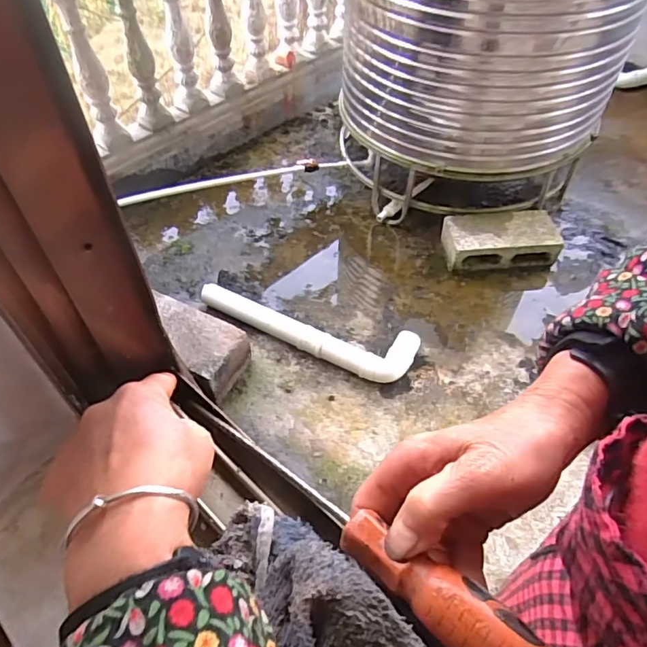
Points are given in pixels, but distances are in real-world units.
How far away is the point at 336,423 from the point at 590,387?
1.257 m

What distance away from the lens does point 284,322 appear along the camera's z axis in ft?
5.450

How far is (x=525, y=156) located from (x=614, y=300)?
1624 millimetres

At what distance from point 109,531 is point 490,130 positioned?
1.735 meters

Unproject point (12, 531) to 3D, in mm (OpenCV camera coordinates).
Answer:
(-200, 134, 321)

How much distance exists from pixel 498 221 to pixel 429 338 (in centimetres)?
53.8

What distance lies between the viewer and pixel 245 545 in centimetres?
27.9

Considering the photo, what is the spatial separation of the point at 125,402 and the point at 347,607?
15.1 centimetres

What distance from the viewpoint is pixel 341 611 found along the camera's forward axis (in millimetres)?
222

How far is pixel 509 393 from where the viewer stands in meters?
1.569

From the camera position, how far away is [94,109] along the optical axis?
1.890 m

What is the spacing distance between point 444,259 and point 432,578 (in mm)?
1771

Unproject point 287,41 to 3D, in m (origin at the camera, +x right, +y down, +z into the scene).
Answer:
(-0.163, -1.241, 2.288)

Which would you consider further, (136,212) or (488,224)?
(136,212)

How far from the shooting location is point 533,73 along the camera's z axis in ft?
4.991

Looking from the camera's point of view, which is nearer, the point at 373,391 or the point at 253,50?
the point at 373,391

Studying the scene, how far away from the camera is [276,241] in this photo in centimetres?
200.0

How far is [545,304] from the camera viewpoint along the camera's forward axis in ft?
5.815

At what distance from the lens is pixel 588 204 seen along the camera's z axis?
6.979 ft

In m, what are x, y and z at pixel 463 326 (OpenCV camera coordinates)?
(0.471, 0.015, 1.733)

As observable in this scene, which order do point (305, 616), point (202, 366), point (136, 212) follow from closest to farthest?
point (305, 616) < point (202, 366) < point (136, 212)

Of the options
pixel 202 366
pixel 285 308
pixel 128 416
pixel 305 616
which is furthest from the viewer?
pixel 285 308

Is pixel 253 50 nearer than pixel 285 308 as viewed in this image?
No
